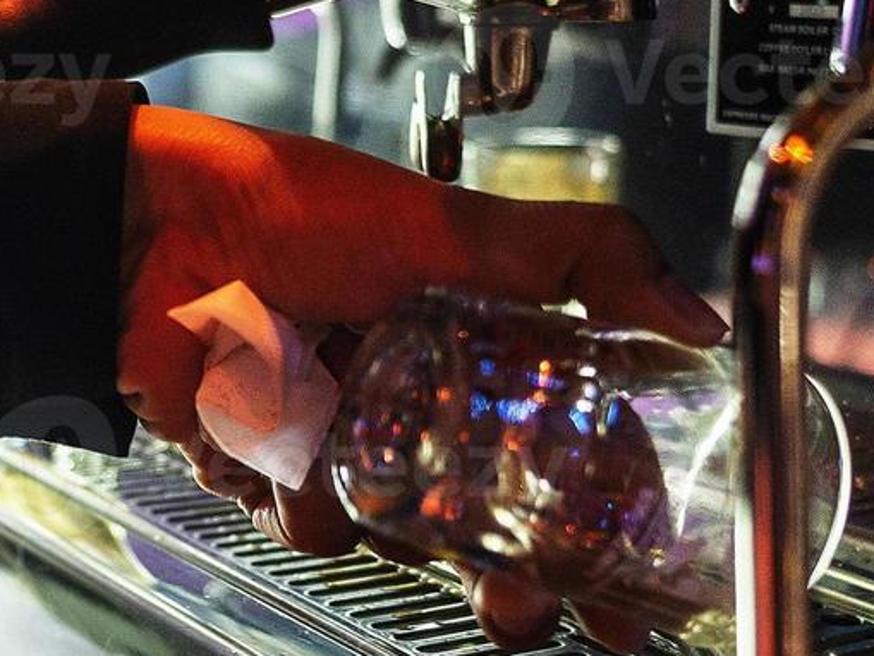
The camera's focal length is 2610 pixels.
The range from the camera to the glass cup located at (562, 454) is 52.6 cm.
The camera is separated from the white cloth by 57.5 cm.
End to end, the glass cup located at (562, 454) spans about 10.5 cm.
